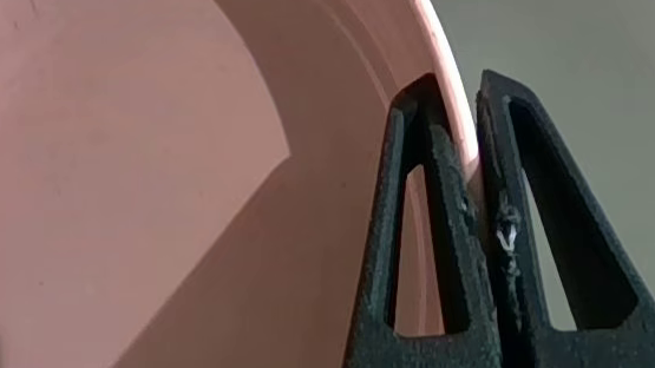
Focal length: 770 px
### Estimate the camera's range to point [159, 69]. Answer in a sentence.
From the lens, point [159, 69] is about 0.201 meters away.

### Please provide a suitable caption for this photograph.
Black gripper fingers hold the rim of a pink dish above a greyish surface.

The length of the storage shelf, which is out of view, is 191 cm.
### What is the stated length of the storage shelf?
191 cm

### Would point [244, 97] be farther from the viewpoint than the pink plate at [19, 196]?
no

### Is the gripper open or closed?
Closed on the rim

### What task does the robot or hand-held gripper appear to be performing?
It appears to be grasping a pink dish by its rim, possibly to pick it up or set it down.

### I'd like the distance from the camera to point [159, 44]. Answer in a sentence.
The image puts point [159, 44] at a depth of 0.201 meters.

